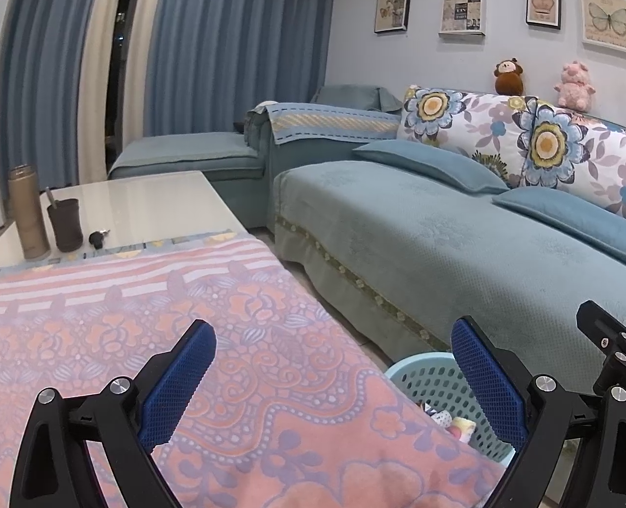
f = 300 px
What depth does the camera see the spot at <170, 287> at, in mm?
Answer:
I'd say 403 millimetres.
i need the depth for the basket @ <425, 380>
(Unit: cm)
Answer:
Around 52.4 centimetres.
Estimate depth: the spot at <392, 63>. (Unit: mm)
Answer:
1648 millimetres, roughly.
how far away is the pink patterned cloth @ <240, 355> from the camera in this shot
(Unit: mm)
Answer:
Approximately 308 millimetres.
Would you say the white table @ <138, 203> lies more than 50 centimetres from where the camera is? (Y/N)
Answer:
Y
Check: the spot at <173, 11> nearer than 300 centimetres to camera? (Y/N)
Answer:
Y
